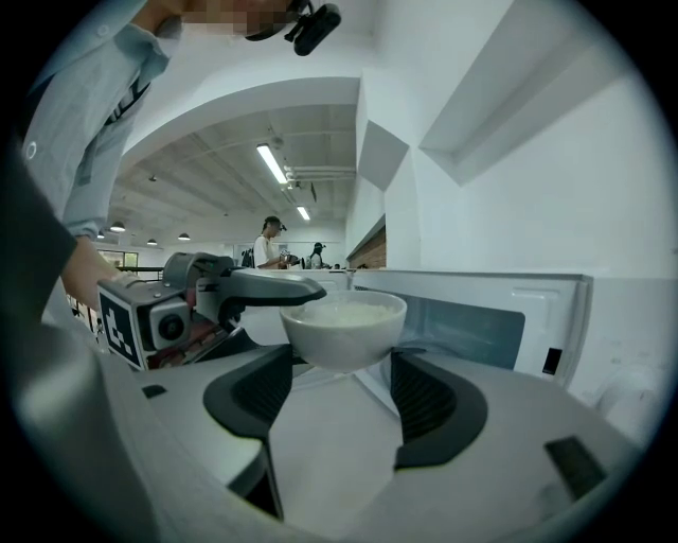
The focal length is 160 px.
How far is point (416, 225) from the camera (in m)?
0.487
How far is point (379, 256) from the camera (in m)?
1.654
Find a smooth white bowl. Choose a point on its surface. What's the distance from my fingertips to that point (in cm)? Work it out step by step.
Where the fingertips would meet: pixel (330, 345), depth ≈ 10.7 cm
Smooth white bowl: pixel (346, 349), depth ≈ 8.3 cm
Forward = object depth - fingertip depth = 8.3 - 10.7 = -2.4 cm
Right of the fingertips ≈ 1.1 cm
Down from the fingertips ≈ -0.9 cm
Distance = √(forward² + right² + down²) = √((-2.4)² + 1.1² + (-0.9)²) = 2.8 cm
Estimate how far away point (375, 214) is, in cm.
128.9
